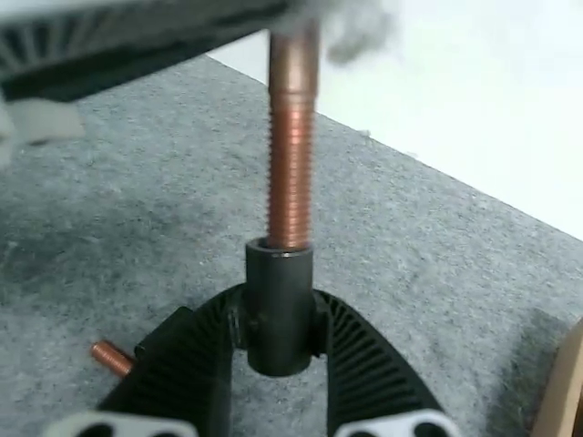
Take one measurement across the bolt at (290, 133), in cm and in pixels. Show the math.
Actual size ≈ 1.2 cm
Opposite edges: (271, 133), (312, 134)
Size in pixels = √((312 − 271)² + (134 − 133)²) = 41 px
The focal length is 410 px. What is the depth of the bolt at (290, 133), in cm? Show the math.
Distance from the camera = focal length × actual size / size in pixels = 410 × 1.2 / 41 = 12.0 cm
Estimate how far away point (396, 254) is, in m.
0.33
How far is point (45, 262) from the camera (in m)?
0.25
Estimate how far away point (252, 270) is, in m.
0.11
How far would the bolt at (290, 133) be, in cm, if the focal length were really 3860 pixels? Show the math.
Distance from the camera = focal length × actual size / size in pixels = 3860 × 1.2 / 41 = 113.0 cm
